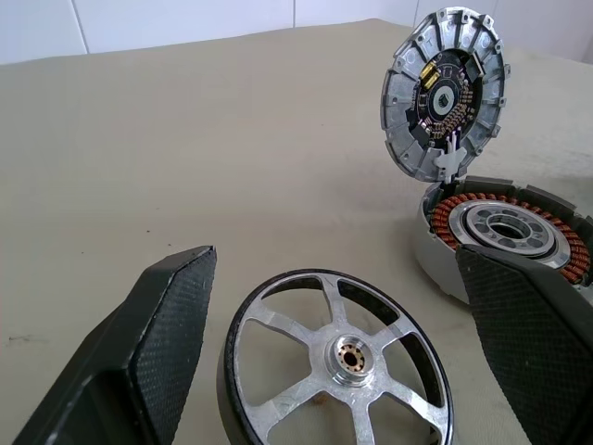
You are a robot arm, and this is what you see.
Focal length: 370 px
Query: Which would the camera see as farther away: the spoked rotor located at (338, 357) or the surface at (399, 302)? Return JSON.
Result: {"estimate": "surface at (399, 302)"}
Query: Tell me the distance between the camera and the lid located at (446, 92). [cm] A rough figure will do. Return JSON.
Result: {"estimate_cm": 20}
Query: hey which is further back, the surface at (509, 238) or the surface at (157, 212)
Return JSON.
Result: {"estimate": "surface at (157, 212)"}
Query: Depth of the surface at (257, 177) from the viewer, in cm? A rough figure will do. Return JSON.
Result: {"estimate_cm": 27}
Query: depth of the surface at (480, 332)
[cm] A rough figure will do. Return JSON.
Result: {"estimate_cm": 9}
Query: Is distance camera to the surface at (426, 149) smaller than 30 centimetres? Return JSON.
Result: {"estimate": true}
